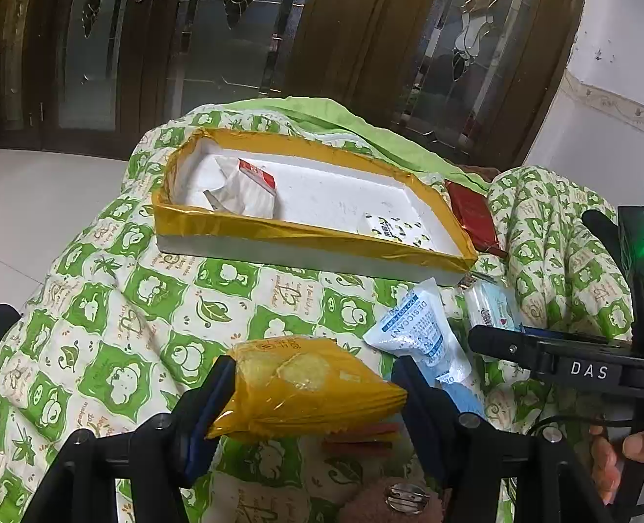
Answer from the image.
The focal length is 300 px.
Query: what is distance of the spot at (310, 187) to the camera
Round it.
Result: The spot at (310, 187) sits about 35 centimeters away.
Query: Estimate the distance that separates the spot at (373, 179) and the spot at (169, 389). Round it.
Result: Just about 36 centimeters.
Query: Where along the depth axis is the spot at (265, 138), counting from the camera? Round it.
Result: About 35 centimeters.
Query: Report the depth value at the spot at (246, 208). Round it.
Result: Roughly 25 centimeters.
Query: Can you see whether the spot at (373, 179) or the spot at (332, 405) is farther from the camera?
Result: My answer is the spot at (373, 179).
